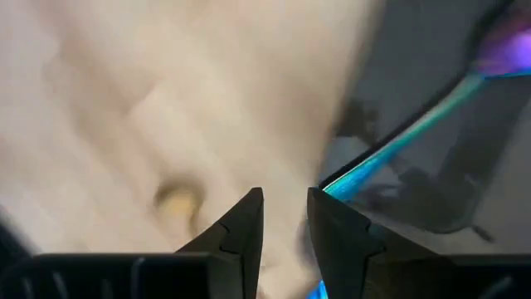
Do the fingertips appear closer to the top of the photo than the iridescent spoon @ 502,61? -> no
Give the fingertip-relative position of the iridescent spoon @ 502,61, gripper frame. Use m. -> right 0.153, then up 0.050, then forward 0.097
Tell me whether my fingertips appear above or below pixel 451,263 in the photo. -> above
